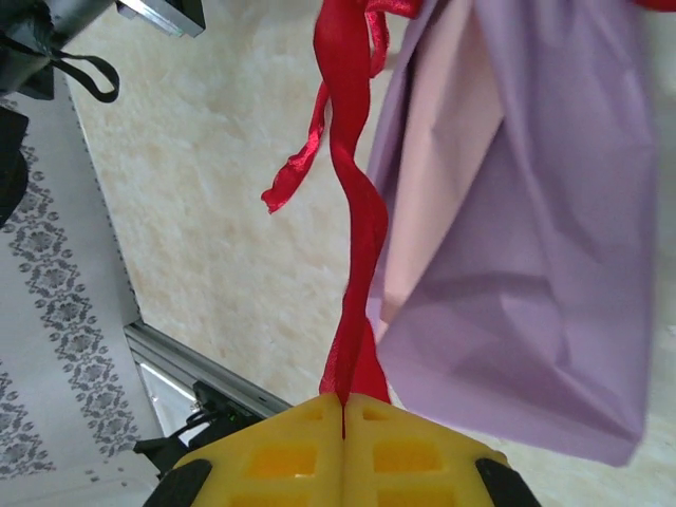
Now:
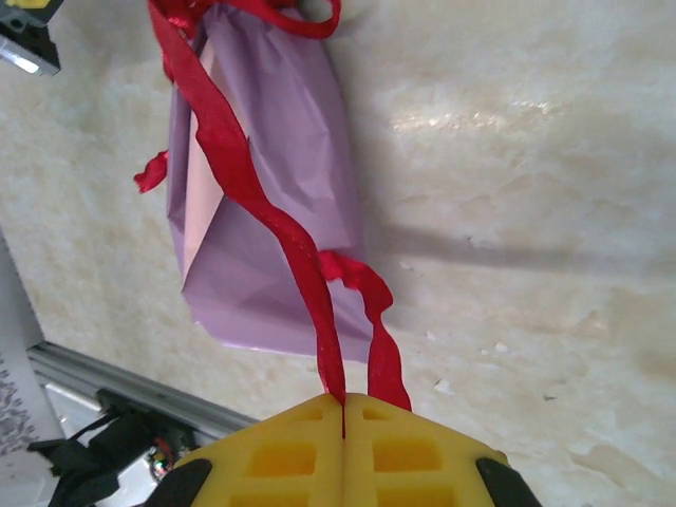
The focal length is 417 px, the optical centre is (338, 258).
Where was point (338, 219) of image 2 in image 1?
[634, 276]
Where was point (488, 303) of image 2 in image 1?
out of view
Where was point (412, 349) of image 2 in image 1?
[657, 438]
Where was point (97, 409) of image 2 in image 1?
[192, 399]
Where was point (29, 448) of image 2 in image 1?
[135, 448]
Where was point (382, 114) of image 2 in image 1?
out of view
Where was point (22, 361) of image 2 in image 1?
[120, 338]
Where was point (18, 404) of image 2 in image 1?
[115, 379]
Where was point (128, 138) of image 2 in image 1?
[268, 122]
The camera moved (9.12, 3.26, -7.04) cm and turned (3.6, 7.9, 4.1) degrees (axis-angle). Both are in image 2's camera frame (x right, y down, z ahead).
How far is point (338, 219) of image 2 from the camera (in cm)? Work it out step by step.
Same point in image 1: (634, 276)
Lens distortion: small
Without the rotation = (634, 276) rotated by (-3.6, -7.9, -4.1) degrees = (557, 282)
Disparity in x = 557 − 338 = 219 px
Pixels from centre = 557 − 338 = 219 px
Depth = (focal length × move right − pixels from centre × move ahead) ÷ disparity = (417 × 9.12 − 219 × (-7.04)) ÷ 219 = (3803.04 − (-1541.76)) ÷ 219 = 5344.8 ÷ 219 = 24.4 cm
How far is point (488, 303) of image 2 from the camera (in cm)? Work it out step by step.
Same point in image 1: out of view, so can't triangulate
Depth by eye ≈ 26.3 cm
